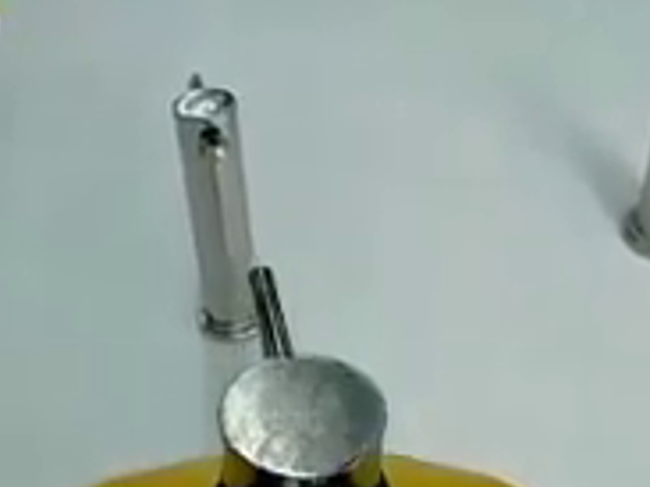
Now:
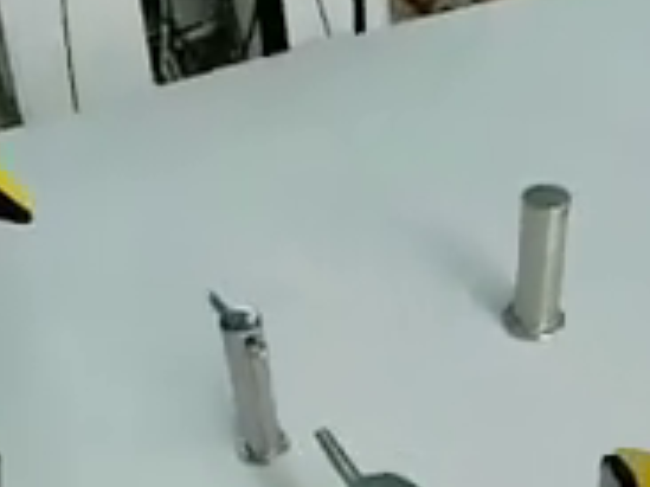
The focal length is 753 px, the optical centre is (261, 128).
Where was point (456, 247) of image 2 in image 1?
[581, 138]
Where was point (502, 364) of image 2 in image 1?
[615, 284]
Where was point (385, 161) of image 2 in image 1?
[519, 29]
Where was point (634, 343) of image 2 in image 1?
out of view
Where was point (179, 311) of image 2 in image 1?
hidden
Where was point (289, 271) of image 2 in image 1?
[361, 121]
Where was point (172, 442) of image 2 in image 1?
[128, 291]
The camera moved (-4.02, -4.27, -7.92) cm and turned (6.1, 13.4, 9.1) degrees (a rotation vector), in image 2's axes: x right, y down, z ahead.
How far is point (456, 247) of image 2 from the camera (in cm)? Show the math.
Same point in image 1: (581, 138)
Lens distortion: too large to triangulate
Depth by eye ~ 36.1 cm
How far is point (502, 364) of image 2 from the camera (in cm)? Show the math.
Same point in image 1: (615, 284)
Lens distortion: too large to triangulate
Depth by eye ~ 28.1 cm
